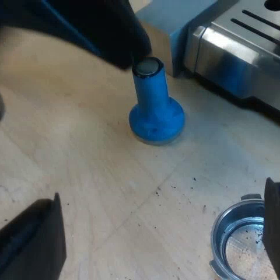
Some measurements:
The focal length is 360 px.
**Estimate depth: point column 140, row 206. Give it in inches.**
It's about 11 inches away.

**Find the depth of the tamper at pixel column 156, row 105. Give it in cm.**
That's 30 centimeters.

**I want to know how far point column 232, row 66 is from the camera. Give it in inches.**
12 inches from the camera.

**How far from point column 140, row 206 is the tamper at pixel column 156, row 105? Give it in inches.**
approx 3 inches

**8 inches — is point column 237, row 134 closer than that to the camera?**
no

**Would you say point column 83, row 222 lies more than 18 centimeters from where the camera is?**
yes

